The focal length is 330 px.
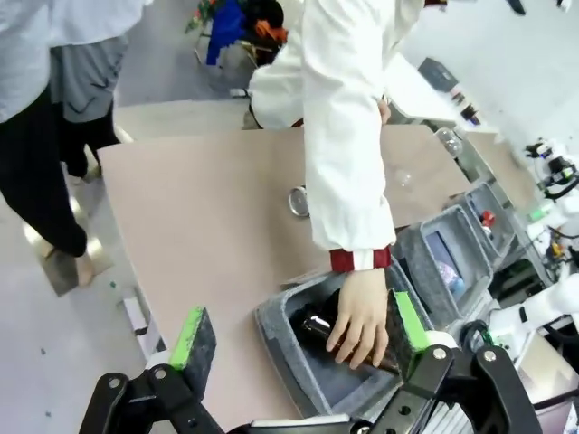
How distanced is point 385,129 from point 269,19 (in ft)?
5.253

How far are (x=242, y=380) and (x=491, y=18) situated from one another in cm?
367.3

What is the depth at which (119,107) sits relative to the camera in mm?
1650

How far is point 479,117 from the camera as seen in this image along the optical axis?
2.207m

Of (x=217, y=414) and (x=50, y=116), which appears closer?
(x=217, y=414)

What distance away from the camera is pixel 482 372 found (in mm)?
84

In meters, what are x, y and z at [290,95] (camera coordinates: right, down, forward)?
(0.003, -0.306, 0.752)

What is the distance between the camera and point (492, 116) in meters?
2.959

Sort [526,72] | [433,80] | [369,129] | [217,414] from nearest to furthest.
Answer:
[217,414], [369,129], [433,80], [526,72]

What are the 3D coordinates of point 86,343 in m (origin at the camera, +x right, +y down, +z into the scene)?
(-0.771, 0.459, 1.016)

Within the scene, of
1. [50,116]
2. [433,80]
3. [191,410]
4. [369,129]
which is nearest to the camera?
[191,410]

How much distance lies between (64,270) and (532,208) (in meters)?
2.798

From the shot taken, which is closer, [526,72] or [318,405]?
[318,405]

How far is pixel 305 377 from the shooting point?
394 millimetres

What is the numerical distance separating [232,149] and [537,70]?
3493 mm

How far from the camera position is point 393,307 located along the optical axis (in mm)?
130

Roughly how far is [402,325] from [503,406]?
0.054 meters

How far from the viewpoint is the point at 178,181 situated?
1.767ft

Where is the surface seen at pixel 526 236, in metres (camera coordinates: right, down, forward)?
(1.459, 0.088, 1.645)

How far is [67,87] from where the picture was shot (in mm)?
807

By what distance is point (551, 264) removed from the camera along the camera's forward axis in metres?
1.614

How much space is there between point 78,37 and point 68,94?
0.792ft
